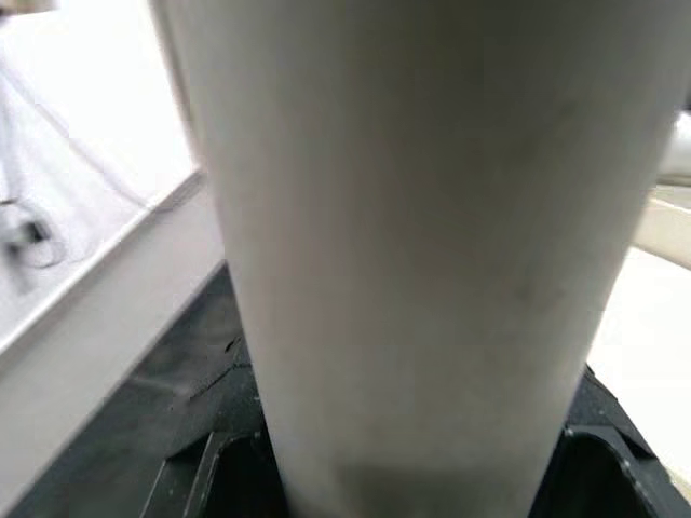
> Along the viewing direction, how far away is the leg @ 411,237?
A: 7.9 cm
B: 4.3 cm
B: 4.3 cm
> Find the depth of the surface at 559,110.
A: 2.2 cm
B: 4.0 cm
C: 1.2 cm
B: 4.0 cm
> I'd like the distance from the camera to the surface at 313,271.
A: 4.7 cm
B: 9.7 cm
A: 4.7 cm
